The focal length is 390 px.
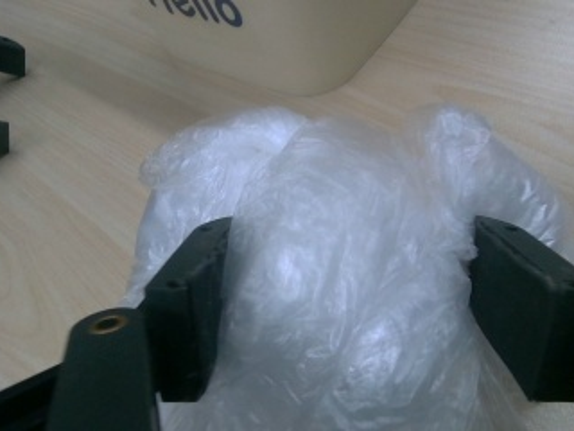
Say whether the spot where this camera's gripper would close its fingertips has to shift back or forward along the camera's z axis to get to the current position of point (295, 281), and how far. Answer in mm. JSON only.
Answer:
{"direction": "back", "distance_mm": 29}

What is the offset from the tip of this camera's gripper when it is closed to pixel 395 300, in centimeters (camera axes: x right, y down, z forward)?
(0.6, 1.2, -2.9)

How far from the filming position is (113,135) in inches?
9.06

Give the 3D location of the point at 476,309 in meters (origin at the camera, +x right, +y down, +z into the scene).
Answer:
(0.044, 0.022, 0.086)

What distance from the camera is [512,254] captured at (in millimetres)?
74

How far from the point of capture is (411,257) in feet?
0.285

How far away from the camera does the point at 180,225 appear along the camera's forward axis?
0.367ft

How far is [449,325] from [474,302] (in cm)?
1.1

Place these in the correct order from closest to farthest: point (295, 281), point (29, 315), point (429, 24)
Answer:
point (295, 281)
point (29, 315)
point (429, 24)

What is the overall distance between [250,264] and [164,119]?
16.6 centimetres

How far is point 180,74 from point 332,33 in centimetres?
11.1

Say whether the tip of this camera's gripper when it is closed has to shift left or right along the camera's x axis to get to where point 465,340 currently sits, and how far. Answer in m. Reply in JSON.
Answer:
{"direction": "right", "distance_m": 0.023}

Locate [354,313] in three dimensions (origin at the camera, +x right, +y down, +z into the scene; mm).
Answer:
(14, 20, 81)

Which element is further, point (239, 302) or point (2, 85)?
point (2, 85)

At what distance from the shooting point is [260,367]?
3.20 inches

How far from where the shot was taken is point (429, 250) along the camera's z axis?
0.088m

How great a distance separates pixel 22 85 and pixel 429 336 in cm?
32.1

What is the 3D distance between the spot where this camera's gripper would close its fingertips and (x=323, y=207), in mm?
24

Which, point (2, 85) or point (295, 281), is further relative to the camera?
point (2, 85)

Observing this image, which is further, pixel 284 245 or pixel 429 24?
pixel 429 24

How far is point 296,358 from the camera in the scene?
0.079 metres

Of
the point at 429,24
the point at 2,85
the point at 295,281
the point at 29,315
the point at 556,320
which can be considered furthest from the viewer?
the point at 2,85

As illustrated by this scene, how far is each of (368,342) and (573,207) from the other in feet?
0.360

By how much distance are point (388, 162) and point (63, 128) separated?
22.2cm

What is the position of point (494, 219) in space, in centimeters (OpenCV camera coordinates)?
(5.0, 0.1, 9.0)

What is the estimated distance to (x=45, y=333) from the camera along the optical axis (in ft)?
0.563

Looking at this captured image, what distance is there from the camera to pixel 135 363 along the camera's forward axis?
55 mm
